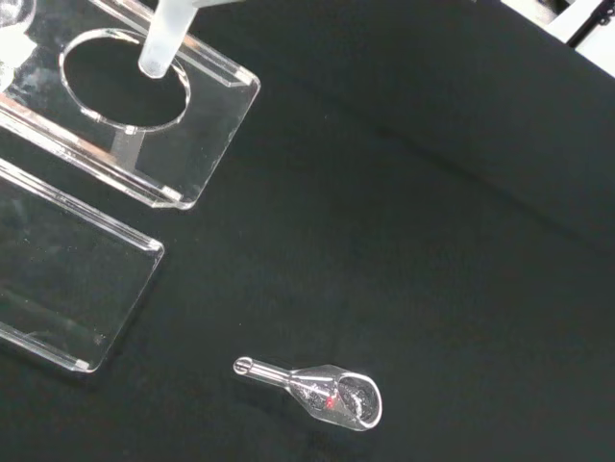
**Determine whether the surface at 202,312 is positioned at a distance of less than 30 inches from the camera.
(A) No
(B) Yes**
(B) Yes

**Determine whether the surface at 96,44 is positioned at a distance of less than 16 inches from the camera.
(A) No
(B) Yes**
(B) Yes

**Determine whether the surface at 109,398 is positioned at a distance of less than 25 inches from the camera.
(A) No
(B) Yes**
(B) Yes

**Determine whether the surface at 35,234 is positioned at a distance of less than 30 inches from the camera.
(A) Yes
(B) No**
(A) Yes

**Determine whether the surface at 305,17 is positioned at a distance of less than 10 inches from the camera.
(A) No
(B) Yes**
(A) No

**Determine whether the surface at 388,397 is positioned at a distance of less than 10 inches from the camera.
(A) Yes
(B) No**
(B) No

